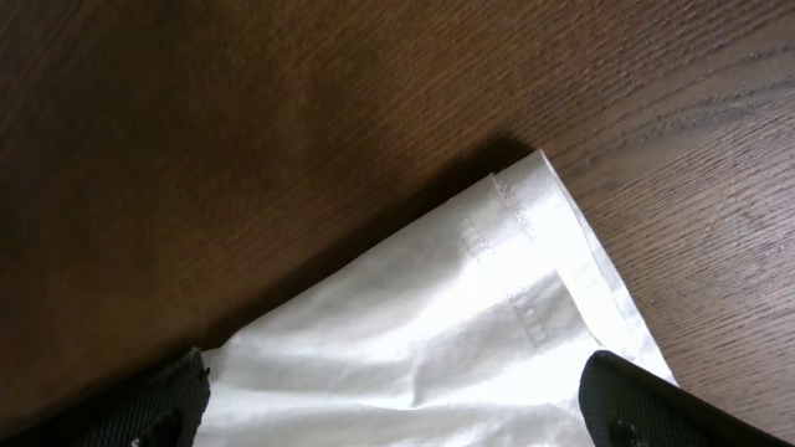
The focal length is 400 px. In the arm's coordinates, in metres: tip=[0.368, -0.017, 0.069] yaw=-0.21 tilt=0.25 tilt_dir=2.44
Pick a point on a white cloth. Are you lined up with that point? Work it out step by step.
White cloth: pixel (426, 353)
Going straight down, the gripper lands at: (429, 269)
Gap right in the image ≈ -0.001 m
Gap up in the image ≈ -0.040 m
Image right, in the arm's axes = (cos(yaw), sin(yaw)) = (cos(-0.21), sin(-0.21)) = (0.978, -0.208)
Image up, in the arm's axes = (-sin(yaw), cos(yaw)) = (0.208, 0.978)
Move = gap right · image right + gap up · image up = -0.001 · (0.978, -0.208) + (-0.040) · (0.208, 0.978) = (-0.009, -0.039) m
Goal = tip + move = (0.368, -0.017) + (-0.009, -0.039) = (0.359, -0.056) m
Distance to move = √((-0.009)² + (-0.039)²) = 0.040 m
Lined up (within 0.02 m)? 0.040 ≥ 0.02, so no
